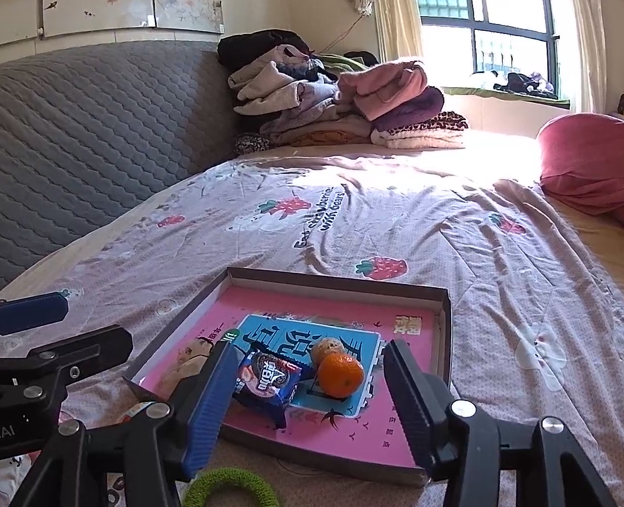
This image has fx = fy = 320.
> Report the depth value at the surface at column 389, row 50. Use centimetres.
Roughly 213.8 cm from the viewpoint.
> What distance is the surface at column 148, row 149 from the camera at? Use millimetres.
947 mm, roughly.
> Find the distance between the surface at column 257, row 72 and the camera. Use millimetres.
Somewhere near 1254 mm.
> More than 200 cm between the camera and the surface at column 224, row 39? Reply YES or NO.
NO
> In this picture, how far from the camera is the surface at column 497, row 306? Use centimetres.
Estimated at 35.2 cm.
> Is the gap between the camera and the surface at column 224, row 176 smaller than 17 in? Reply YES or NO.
NO
